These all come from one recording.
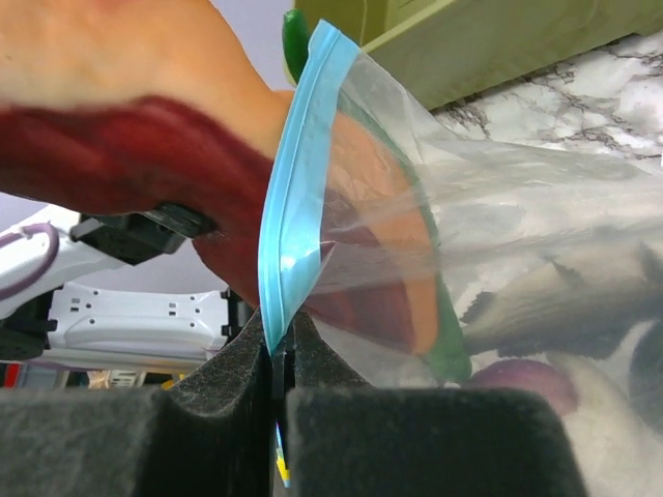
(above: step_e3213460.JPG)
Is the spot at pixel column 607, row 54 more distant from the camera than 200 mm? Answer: yes
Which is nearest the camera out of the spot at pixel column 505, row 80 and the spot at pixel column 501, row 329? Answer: the spot at pixel column 501, row 329
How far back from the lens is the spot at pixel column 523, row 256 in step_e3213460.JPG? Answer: 342 mm
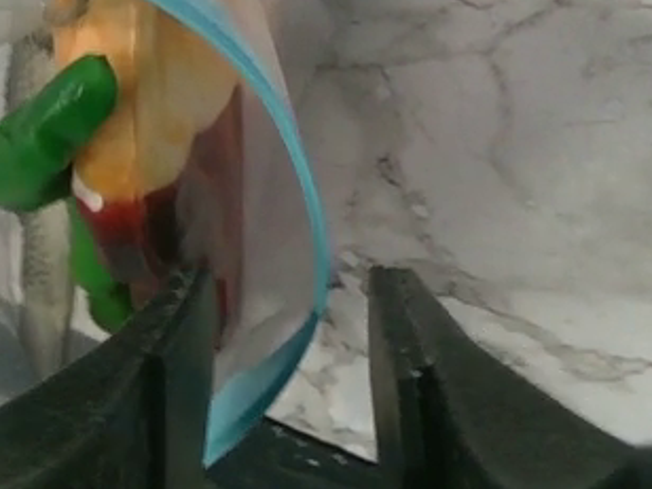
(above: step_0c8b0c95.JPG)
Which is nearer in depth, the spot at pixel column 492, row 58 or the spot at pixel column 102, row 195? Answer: the spot at pixel column 102, row 195
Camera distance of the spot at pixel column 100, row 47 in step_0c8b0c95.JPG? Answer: 149 mm
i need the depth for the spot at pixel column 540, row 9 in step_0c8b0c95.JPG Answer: 293 mm
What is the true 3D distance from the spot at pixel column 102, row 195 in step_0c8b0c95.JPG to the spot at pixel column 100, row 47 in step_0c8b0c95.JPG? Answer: 24 mm
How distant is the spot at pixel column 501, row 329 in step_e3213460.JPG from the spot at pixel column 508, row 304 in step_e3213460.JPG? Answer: 20 mm
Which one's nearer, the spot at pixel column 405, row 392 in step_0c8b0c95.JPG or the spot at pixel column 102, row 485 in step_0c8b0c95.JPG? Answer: the spot at pixel column 102, row 485 in step_0c8b0c95.JPG
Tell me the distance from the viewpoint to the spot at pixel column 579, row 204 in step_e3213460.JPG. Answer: 343 mm
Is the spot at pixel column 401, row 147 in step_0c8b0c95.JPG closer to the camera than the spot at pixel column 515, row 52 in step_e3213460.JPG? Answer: yes
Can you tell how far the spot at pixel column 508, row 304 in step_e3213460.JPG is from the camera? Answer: 349 mm
